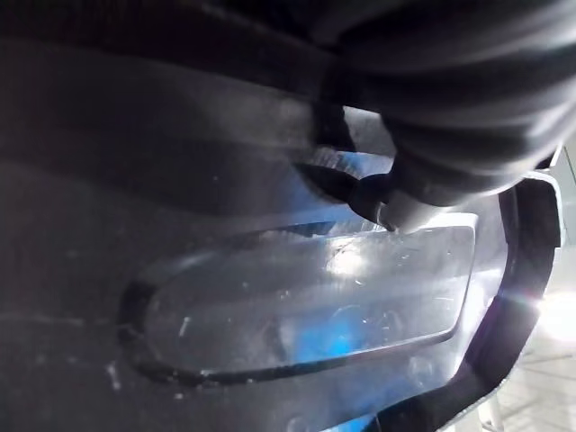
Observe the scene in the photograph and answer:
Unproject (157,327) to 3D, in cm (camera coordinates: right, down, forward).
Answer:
(-4.8, 3.3, 9.9)

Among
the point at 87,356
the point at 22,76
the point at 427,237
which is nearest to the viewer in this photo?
the point at 22,76

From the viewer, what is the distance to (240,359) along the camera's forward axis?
0.387 feet

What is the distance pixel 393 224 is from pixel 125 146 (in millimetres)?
88

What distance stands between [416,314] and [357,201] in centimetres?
9.5

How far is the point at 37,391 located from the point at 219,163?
0.290ft

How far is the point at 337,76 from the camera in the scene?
0.095m

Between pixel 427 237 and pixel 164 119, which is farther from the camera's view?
pixel 427 237

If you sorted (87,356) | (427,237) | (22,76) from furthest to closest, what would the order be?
(427,237)
(87,356)
(22,76)

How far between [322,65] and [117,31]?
2.22 inches

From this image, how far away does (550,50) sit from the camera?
0.118 ft

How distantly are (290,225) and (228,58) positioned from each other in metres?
0.059

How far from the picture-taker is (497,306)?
0.263 m

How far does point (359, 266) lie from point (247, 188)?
0.066m

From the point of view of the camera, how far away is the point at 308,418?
144 mm

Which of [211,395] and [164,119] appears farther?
[211,395]

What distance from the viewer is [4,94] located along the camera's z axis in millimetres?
66

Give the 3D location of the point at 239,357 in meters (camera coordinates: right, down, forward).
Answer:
(-0.023, 0.052, 0.118)

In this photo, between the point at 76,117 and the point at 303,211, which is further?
the point at 303,211

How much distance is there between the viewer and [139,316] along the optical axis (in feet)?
0.316

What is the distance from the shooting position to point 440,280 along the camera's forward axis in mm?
166

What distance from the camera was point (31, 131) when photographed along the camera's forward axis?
7.1cm

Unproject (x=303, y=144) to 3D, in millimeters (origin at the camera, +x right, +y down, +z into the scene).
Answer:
(4, -32, 102)
